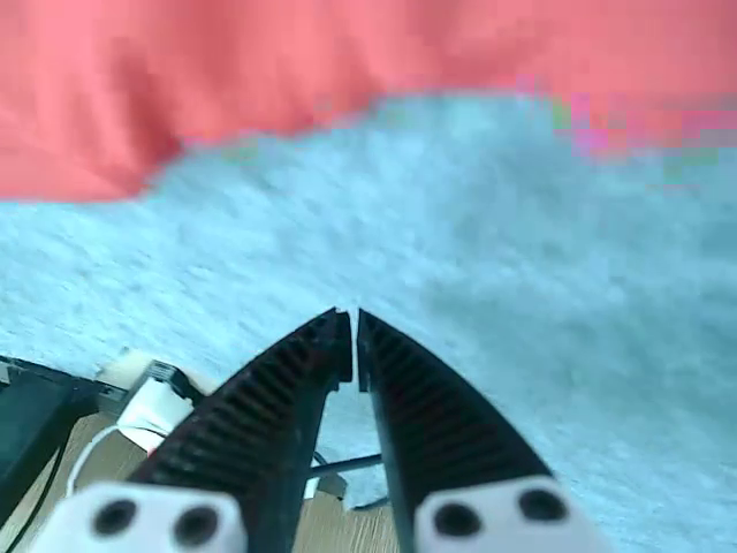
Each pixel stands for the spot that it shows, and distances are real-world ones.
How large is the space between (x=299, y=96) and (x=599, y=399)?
121 mm

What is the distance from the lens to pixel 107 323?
22.2 centimetres

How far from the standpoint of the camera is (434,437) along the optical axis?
3.68 inches

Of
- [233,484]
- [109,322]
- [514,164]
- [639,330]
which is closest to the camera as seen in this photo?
[233,484]

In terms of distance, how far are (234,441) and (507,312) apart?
79mm

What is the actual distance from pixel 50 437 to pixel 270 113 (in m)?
0.264

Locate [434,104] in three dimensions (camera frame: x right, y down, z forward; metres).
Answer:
(0.014, -0.032, 0.100)

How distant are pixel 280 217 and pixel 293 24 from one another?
2.07 inches

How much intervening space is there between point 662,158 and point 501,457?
61 millimetres

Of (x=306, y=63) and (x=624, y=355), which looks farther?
(x=624, y=355)

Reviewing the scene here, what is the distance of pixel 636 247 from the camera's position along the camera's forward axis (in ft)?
0.364

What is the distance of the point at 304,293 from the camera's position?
0.527ft

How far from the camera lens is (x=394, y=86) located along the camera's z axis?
0.100 meters

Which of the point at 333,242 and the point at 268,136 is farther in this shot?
the point at 333,242

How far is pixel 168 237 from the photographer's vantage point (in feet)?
0.527

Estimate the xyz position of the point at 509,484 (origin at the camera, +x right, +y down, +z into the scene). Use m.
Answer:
(0.022, 0.033, 0.080)

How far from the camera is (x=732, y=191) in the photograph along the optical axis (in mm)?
95

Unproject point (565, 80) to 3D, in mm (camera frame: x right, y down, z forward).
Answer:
(35, -32, 89)

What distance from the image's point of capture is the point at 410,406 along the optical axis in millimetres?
102

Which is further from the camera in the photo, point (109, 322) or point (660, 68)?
point (109, 322)

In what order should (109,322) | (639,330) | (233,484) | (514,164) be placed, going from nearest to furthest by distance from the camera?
(233,484), (514,164), (639,330), (109,322)

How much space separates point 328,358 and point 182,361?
128 mm

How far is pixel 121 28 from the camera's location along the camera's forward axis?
0.109 meters
